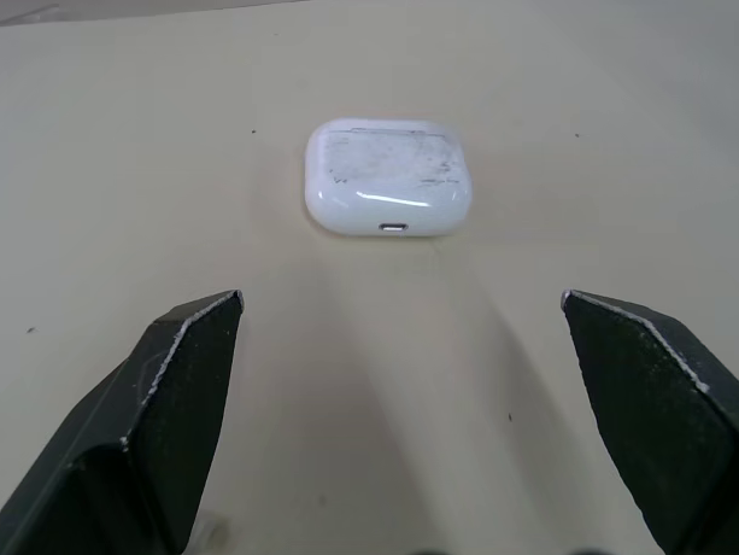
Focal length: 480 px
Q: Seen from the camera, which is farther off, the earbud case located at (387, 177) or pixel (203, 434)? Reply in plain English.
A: The earbud case located at (387, 177) sits farther back.
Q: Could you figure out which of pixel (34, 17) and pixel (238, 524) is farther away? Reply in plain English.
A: I think pixel (34, 17).
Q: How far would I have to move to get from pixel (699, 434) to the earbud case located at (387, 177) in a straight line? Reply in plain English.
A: About 10.1 centimeters, straight-line.
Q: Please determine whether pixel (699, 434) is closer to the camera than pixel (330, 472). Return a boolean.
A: True
